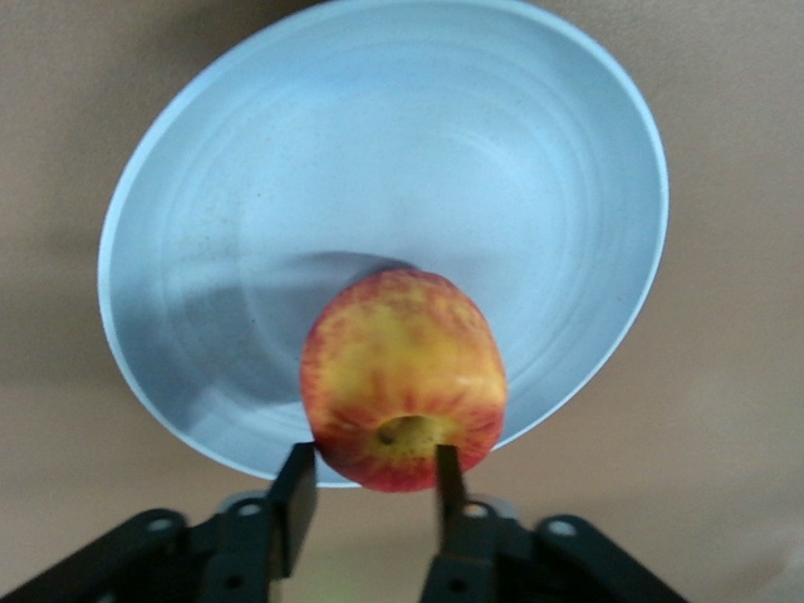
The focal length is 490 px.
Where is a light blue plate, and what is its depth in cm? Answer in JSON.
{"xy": [377, 138], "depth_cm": 15.5}
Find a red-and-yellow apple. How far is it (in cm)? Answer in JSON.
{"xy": [403, 382], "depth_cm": 14.4}
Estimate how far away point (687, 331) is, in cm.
26.8
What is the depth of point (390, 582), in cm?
34.9
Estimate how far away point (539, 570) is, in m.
0.104
